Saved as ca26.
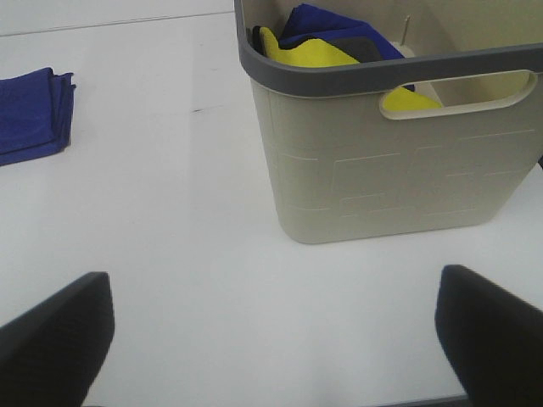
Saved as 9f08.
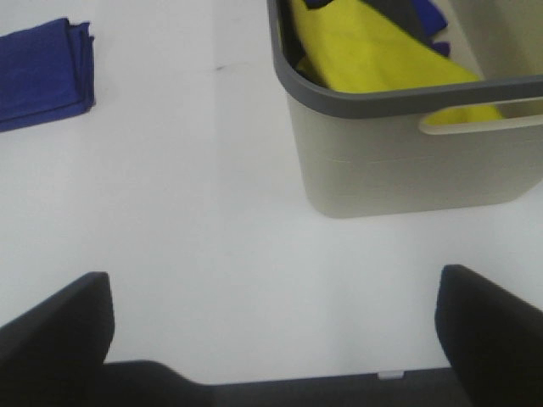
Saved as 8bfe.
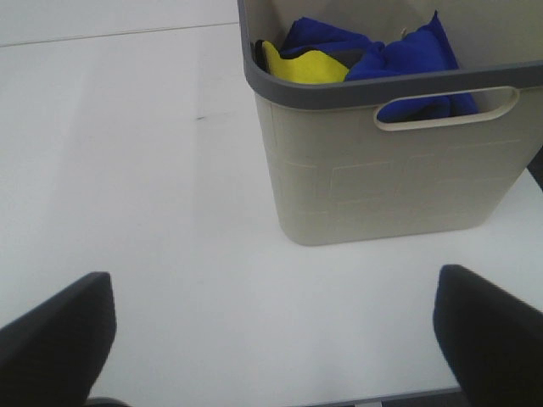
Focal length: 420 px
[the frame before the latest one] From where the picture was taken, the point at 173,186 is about 45.6 cm away.
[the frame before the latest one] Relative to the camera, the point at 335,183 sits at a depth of 33.8 cm.
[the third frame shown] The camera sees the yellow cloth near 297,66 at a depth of 51.6 cm.
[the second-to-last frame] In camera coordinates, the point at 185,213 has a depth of 44.1 cm.
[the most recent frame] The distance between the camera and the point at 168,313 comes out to 39.8 cm.
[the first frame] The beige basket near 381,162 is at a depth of 31.2 cm.
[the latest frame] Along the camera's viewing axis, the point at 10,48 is 70.5 cm out.
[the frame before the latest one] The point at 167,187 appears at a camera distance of 45.6 cm.
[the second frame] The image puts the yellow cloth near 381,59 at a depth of 41.1 cm.
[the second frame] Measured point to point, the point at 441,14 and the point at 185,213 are 36.7 cm apart.
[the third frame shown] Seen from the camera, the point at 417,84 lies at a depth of 26.4 cm.
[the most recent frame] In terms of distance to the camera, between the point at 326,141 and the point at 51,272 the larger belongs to the point at 51,272.
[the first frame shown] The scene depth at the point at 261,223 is 43.7 cm.
